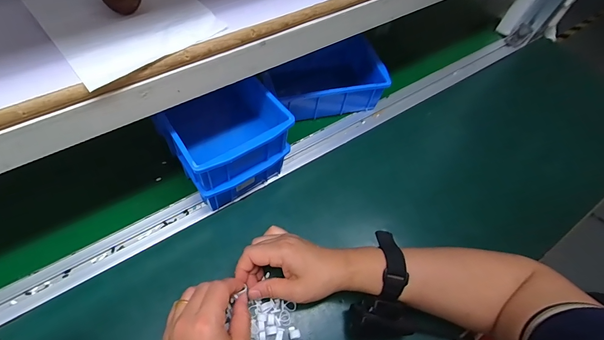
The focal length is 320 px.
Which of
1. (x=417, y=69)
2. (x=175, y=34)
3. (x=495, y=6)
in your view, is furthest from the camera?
(x=417, y=69)

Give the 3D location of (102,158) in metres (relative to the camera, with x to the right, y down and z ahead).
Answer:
(-0.360, -0.020, 0.551)

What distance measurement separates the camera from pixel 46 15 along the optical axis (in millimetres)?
262

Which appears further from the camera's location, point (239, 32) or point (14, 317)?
point (14, 317)

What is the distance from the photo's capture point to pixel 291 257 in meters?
0.341

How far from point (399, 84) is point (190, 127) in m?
0.838

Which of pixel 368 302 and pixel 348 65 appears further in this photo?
pixel 348 65

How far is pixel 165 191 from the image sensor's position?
24.28 inches

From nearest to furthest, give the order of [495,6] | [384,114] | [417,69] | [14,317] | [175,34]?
1. [175,34]
2. [14,317]
3. [384,114]
4. [495,6]
5. [417,69]

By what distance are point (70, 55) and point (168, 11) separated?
9.5 centimetres

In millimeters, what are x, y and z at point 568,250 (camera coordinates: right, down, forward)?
(912, 277, 1148)

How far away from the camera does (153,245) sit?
0.394 metres

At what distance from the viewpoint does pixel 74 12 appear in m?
0.270

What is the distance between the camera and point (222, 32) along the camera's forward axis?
0.285 meters

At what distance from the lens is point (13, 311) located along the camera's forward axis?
0.336 meters

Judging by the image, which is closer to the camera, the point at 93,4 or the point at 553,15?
the point at 93,4

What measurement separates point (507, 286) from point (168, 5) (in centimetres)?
44.6

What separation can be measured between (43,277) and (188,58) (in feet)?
1.082

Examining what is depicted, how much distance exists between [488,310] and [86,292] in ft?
1.478

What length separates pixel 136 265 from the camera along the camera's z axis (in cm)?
38.2

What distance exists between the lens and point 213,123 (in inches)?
16.51

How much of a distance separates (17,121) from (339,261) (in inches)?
12.43

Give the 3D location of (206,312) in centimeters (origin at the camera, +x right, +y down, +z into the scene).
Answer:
(-8.7, 12.9, 28.0)
